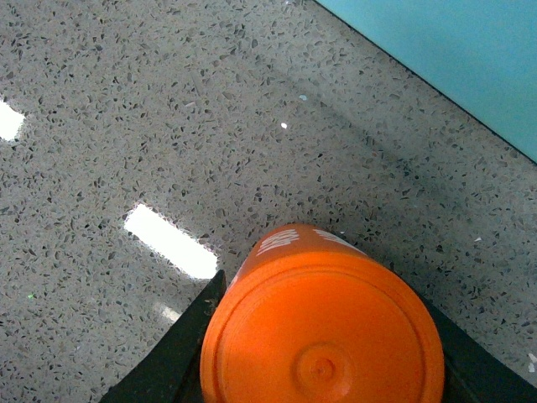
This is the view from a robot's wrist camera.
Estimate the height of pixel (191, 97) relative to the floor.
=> 0.000 meters.
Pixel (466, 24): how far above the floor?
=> 0.046 meters.
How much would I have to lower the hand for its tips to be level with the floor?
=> 0.039 meters.
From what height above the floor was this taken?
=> 0.139 meters.
